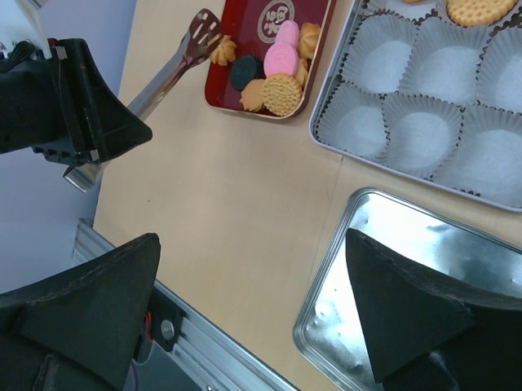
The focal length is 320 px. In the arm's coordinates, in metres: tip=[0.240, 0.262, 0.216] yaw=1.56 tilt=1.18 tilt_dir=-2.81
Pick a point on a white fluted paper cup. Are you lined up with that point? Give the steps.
White fluted paper cup: at (443, 65)
Spot straight below the gripper: (390, 246)
Gap right in the picture ≈ 0.062 m
Gap up in the picture ≈ 0.148 m
Picture right, in the arm's axes = (cos(yaw), sin(yaw)) = (cos(1.56), sin(1.56)) = (0.011, 1.000)
Picture up, in the arm's axes = (-sin(yaw), cos(yaw)) = (-1.000, 0.011)
Move = gap right * picture right + gap up * picture up = 0.062 * (0.011, 1.000) + 0.148 * (-1.000, 0.011) = (-0.147, 0.064) m
New position = tip + move = (0.240, 0.262) + (-0.147, 0.064) = (0.093, 0.326) m
Distance to move = sqrt((-0.147)^2 + 0.064^2) = 0.160 m
Lined up (within 0.02 m)? 0.160 >= 0.02, so no
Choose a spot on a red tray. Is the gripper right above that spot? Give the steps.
Red tray: at (253, 20)
Spot straight below the gripper: (390, 246)
Gap right in the picture ≈ -0.142 m
Gap up in the picture ≈ 0.293 m
Picture right, in the arm's axes = (cos(yaw), sin(yaw)) = (cos(1.56), sin(1.56)) = (0.011, 1.000)
Picture up, in the arm's axes = (-sin(yaw), cos(yaw)) = (-1.000, 0.011)
Move = gap right * picture right + gap up * picture up = -0.142 * (0.011, 1.000) + 0.293 * (-1.000, 0.011) = (-0.295, -0.139) m
New position = tip + move = (0.240, 0.262) + (-0.295, -0.139) = (-0.055, 0.123) m
Distance to move = sqrt((-0.295)^2 + (-0.139)^2) = 0.326 m
Lined up (within 0.02 m)? 0.326 >= 0.02, so no
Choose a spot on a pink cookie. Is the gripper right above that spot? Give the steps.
Pink cookie: at (281, 59)
Spot straight below the gripper: (390, 246)
Gap right in the picture ≈ -0.082 m
Gap up in the picture ≈ 0.200 m
Picture right, in the arm's axes = (cos(yaw), sin(yaw)) = (cos(1.56), sin(1.56)) = (0.011, 1.000)
Picture up, in the arm's axes = (-sin(yaw), cos(yaw)) = (-1.000, 0.011)
Move = gap right * picture right + gap up * picture up = -0.082 * (0.011, 1.000) + 0.200 * (-1.000, 0.011) = (-0.201, -0.080) m
New position = tip + move = (0.240, 0.262) + (-0.201, -0.080) = (0.039, 0.182) m
Distance to move = sqrt((-0.201)^2 + (-0.080)^2) = 0.216 m
Lined up (within 0.02 m)? 0.216 >= 0.02, so no
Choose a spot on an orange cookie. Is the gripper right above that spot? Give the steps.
Orange cookie: at (253, 94)
Spot straight below the gripper: (390, 246)
Gap right in the picture ≈ -0.131 m
Gap up in the picture ≈ 0.180 m
Picture right, in the arm's axes = (cos(yaw), sin(yaw)) = (cos(1.56), sin(1.56)) = (0.011, 1.000)
Picture up, in the arm's axes = (-sin(yaw), cos(yaw)) = (-1.000, 0.011)
Move = gap right * picture right + gap up * picture up = -0.131 * (0.011, 1.000) + 0.180 * (-1.000, 0.011) = (-0.181, -0.129) m
New position = tip + move = (0.240, 0.262) + (-0.181, -0.129) = (0.059, 0.133) m
Distance to move = sqrt((-0.181)^2 + (-0.129)^2) = 0.222 m
Lined up (within 0.02 m)? 0.222 >= 0.02, so no
